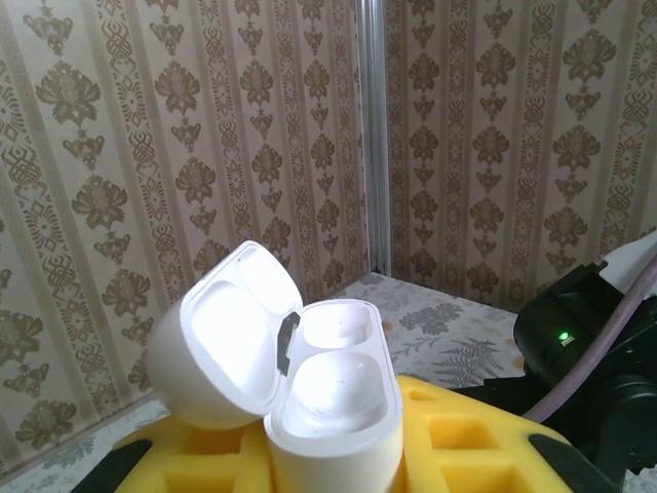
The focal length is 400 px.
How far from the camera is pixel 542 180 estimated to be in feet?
2.266

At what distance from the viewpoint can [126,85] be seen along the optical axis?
0.527 m

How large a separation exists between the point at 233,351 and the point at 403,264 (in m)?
0.931

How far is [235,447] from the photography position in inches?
2.48

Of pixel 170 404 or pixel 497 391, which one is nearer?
pixel 170 404

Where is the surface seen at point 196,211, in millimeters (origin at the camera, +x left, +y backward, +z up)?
(215, -635, 57)

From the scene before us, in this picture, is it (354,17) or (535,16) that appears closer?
(535,16)

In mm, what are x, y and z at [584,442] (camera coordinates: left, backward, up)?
(-127, -199, -98)

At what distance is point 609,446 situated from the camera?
0.631ft

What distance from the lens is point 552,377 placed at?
210 mm

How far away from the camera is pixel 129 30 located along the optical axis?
1.697 feet

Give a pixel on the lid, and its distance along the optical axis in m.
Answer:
(221, 344), 0.059 m

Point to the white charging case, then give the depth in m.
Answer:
(331, 384), 0.068 m

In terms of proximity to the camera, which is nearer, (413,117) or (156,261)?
(156,261)

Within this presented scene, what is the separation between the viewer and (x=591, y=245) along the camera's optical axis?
0.668 metres

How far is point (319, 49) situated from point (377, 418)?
0.801 metres

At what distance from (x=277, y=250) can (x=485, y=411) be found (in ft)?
2.354

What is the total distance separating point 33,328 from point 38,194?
0.555ft

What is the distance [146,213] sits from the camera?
1.899 feet
